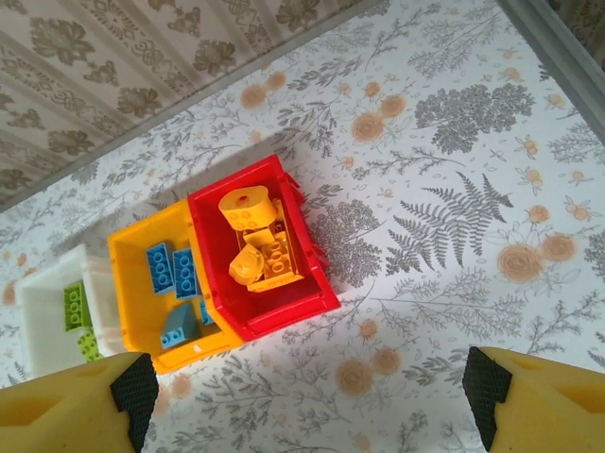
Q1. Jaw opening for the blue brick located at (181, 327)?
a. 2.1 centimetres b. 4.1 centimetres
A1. b.

